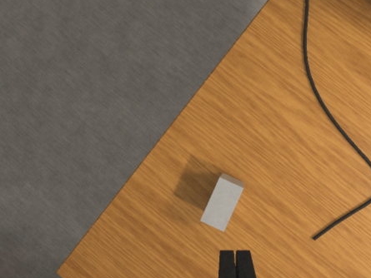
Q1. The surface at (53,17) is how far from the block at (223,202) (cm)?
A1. 115 centimetres

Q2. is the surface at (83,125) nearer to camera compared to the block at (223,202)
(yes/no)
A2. no

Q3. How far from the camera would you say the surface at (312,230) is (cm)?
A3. 46 centimetres

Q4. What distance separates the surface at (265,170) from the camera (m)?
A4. 0.47 metres

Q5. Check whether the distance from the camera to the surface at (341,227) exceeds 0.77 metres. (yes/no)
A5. no

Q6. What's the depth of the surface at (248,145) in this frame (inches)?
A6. 19 inches

